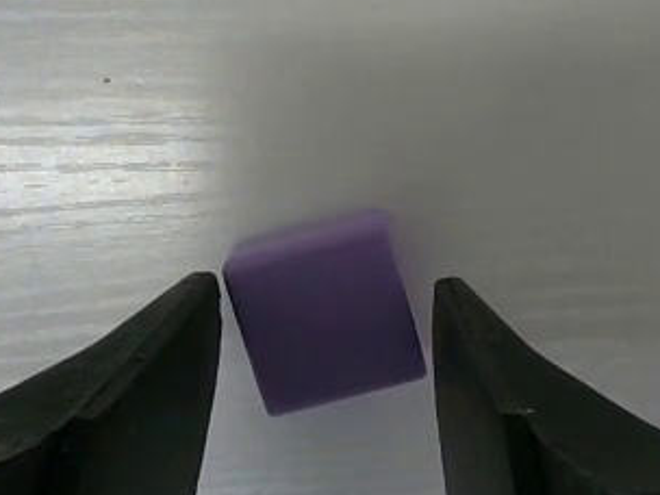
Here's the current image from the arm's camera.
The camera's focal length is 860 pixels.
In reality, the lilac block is 2.7 cm wide.
